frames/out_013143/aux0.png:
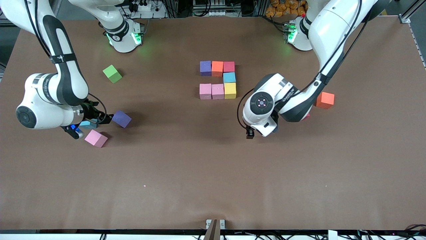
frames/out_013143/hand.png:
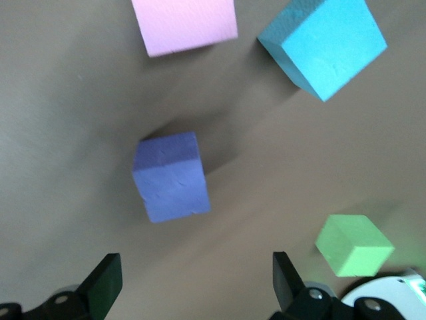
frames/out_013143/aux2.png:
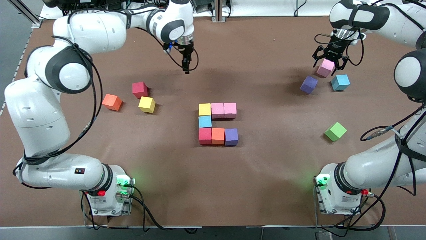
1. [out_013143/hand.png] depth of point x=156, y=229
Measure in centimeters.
Somewhere near 32.6 centimetres.
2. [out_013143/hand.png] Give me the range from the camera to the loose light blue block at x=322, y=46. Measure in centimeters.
About 18.1 centimetres.
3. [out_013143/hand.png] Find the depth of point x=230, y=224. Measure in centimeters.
Looks like 34.2 centimetres.
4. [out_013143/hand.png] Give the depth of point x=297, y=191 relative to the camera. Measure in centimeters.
Around 33.0 centimetres.
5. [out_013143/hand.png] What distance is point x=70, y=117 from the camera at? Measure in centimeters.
Estimated at 23.8 centimetres.
